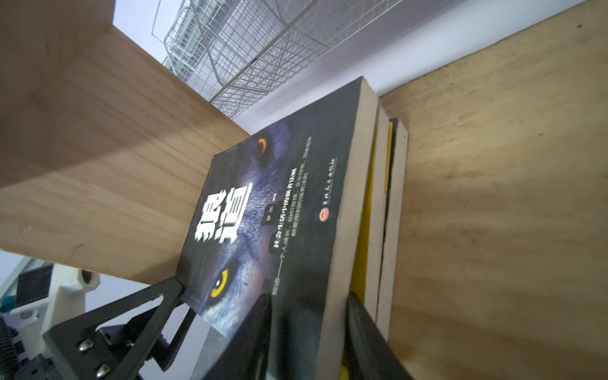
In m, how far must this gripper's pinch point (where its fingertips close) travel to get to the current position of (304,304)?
0.010

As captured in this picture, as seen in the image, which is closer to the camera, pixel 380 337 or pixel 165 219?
pixel 380 337

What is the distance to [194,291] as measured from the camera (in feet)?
0.568

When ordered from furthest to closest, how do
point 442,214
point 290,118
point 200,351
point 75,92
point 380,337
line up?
point 200,351, point 75,92, point 290,118, point 442,214, point 380,337

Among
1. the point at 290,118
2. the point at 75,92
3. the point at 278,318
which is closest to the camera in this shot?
the point at 278,318

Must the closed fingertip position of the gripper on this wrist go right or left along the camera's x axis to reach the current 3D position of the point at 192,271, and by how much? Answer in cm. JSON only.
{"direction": "left", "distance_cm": 10.2}

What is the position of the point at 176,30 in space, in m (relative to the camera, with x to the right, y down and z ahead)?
(-0.236, -0.257, 0.382)

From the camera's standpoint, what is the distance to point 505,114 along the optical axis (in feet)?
0.383

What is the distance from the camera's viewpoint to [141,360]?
0.156 meters

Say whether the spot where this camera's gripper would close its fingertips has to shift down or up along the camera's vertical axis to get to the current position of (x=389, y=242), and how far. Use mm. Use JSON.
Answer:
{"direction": "up", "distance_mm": 20}

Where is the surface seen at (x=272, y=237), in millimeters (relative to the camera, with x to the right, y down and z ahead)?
(-20, 29, 121)

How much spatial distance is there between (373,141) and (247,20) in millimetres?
345

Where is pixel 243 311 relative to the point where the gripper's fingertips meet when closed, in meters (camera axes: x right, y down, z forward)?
(-0.034, 0.016, 0.023)

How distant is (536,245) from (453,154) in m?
0.057

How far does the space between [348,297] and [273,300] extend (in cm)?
3.6

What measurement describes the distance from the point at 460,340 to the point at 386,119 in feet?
0.363

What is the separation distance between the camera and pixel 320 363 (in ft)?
0.244

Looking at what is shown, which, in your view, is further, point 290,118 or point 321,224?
point 290,118

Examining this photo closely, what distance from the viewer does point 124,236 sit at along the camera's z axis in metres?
0.199

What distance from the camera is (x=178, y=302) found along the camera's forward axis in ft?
0.638

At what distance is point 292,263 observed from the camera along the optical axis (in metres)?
0.100

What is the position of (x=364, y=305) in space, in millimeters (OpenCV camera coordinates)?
(25, 50, 92)

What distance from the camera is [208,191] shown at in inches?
9.24

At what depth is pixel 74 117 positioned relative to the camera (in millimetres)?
186

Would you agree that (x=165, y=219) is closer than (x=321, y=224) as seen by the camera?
No

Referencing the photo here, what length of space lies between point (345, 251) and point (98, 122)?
0.814ft

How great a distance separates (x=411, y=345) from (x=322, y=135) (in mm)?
106
